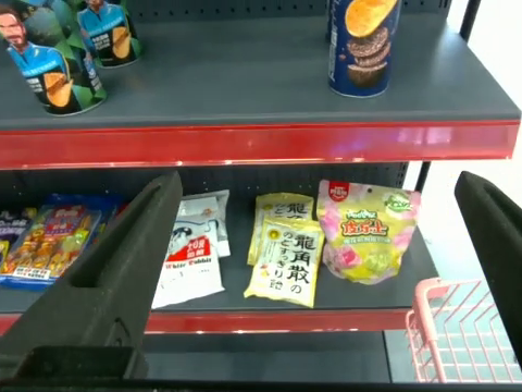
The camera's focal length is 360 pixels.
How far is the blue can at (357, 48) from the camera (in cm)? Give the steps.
True size ≈ 6.1 cm
Edge pixels: (330, 48), (391, 49)
Size in the image = sqrt((391 - 330)^2 + (49 - 48)^2) = 61 px
Distance from the camera = focal length * true size / size in the image = 360 * 6.1 / 61 = 36.0 cm
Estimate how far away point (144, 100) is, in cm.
39.4
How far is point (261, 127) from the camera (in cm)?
36.6
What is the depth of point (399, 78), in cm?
41.9
